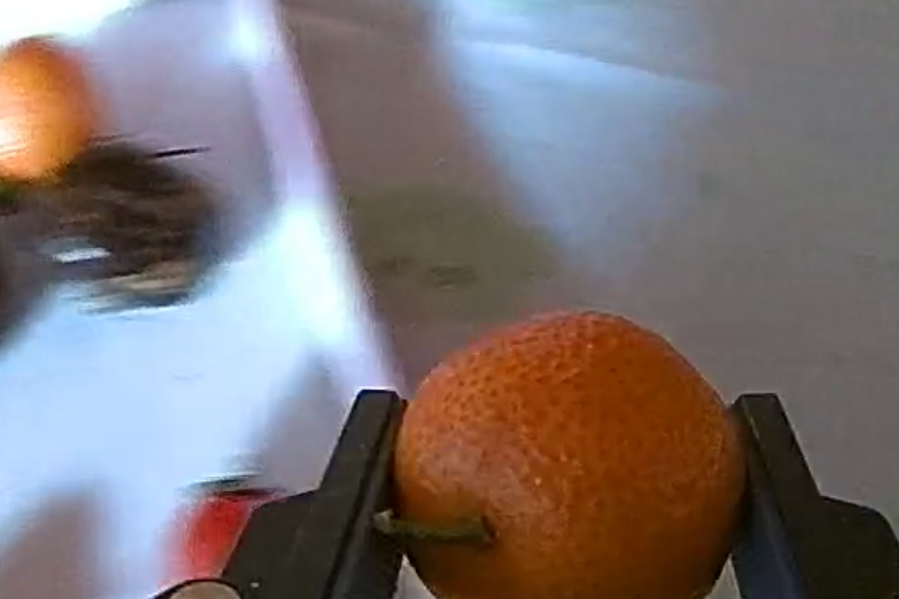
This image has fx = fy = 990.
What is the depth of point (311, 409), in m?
0.21
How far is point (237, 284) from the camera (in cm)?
22.6
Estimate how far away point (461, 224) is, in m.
0.25
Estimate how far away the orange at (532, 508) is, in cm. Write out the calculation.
Physical size ~ 3.7 cm
Edge pixels: (419, 576), (718, 397)
Size in the image = sqrt((718 - 419)**2 + (576 - 397)**2) = 348 px
Depth = focal length * physical size / size in the image = 990 * 3.7 / 348 = 10.5 cm
